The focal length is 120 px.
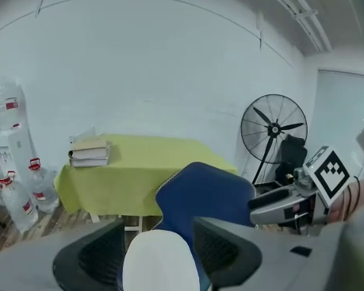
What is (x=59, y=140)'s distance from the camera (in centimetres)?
88.8

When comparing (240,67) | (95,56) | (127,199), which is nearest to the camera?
(127,199)

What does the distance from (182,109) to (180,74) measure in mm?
342

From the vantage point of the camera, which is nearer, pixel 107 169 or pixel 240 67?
pixel 107 169

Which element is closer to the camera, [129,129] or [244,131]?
[129,129]

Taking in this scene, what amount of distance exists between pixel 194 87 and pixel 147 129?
0.655 metres

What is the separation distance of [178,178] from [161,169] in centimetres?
9.1

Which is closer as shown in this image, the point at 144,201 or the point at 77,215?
the point at 144,201

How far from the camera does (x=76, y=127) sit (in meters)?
0.927

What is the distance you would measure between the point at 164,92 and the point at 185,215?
1.062 meters

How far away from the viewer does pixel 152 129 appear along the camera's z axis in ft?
3.914

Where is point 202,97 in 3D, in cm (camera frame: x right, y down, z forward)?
(21.8, -51.5, 126.1)

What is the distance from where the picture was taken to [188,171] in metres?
0.545

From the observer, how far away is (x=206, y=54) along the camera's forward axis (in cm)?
113.8

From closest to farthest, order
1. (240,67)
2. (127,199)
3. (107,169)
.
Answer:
(107,169), (127,199), (240,67)

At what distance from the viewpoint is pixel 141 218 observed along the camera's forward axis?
2.789 feet

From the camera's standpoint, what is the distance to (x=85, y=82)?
84.7 cm

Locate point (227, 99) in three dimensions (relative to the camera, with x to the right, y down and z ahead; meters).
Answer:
(0.533, -0.537, 1.366)

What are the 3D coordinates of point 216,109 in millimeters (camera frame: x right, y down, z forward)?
(401, -416, 1360)

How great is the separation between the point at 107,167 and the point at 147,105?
2.607 ft

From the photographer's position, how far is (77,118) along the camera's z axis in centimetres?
90.8

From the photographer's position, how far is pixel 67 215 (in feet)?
2.645

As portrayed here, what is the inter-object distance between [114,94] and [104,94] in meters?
0.100
